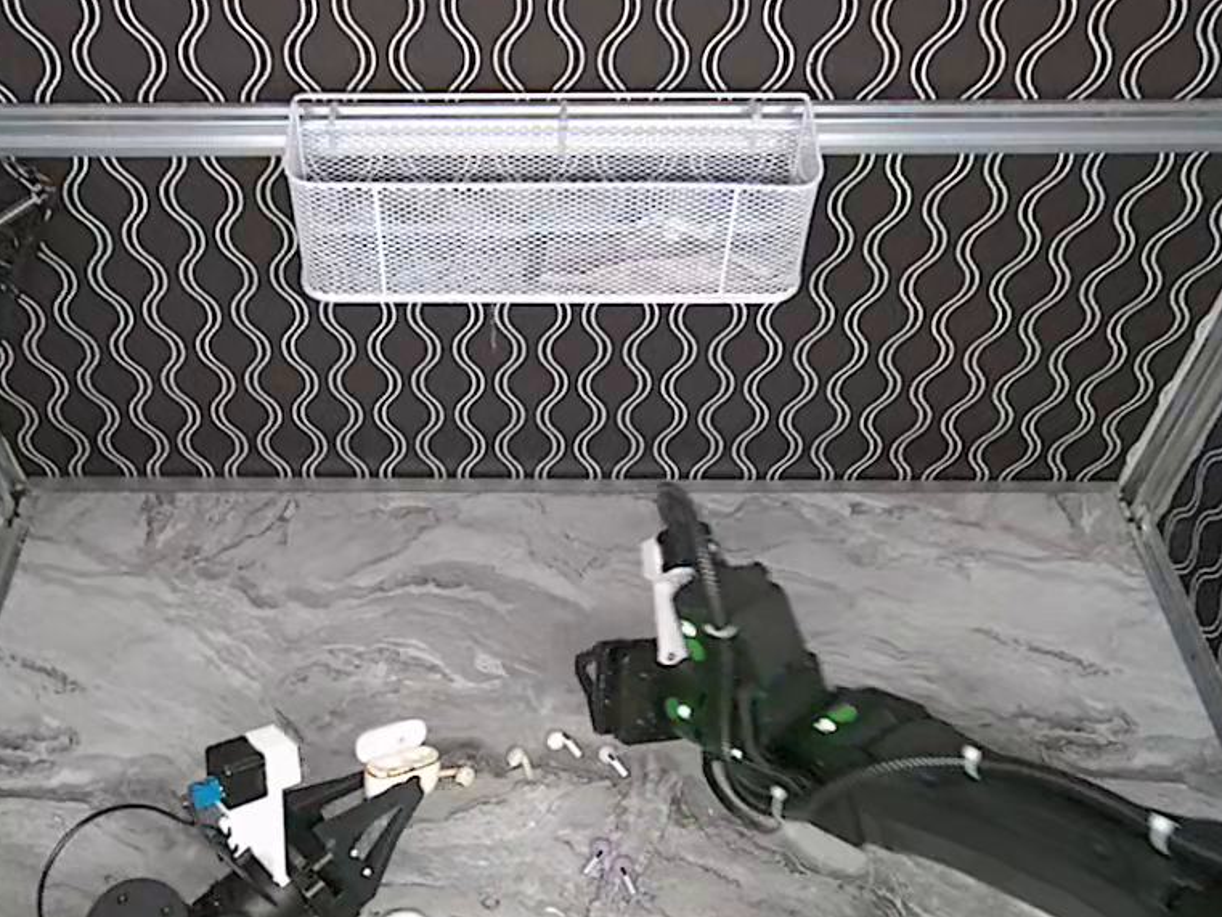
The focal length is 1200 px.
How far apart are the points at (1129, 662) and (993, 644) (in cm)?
12.3
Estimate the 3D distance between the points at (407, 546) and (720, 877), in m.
0.447
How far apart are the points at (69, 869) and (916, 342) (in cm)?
88.6
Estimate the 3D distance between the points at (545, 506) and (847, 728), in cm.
60.3
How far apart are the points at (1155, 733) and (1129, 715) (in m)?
0.027
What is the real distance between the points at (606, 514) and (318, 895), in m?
0.614
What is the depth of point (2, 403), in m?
1.191
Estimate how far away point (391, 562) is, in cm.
116.6
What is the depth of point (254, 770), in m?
0.686
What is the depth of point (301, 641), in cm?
110.9
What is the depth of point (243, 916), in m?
0.724
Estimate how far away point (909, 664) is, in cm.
109.9
